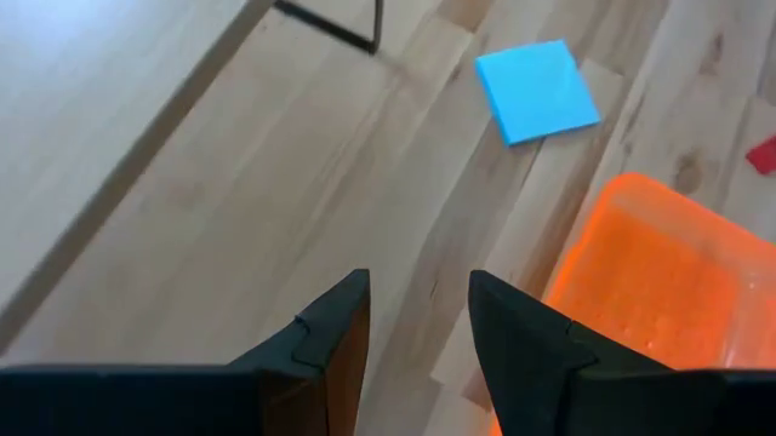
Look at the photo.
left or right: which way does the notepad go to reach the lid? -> right
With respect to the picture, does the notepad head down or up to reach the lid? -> down
